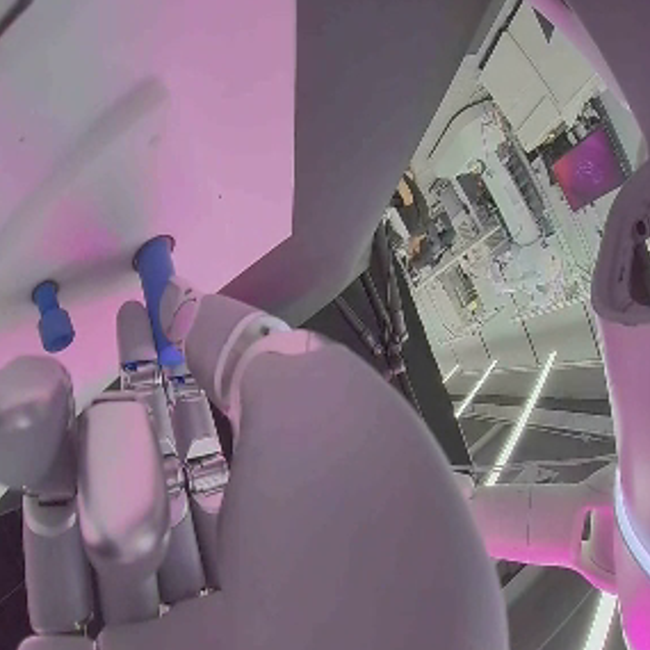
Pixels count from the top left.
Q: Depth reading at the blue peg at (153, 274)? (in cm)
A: 11.5
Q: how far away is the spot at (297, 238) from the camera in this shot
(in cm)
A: 25.9
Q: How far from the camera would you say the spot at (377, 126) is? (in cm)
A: 19.2
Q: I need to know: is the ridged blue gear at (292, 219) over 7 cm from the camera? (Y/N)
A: Not in view.
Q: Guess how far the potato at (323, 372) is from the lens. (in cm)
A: Not in this picture.
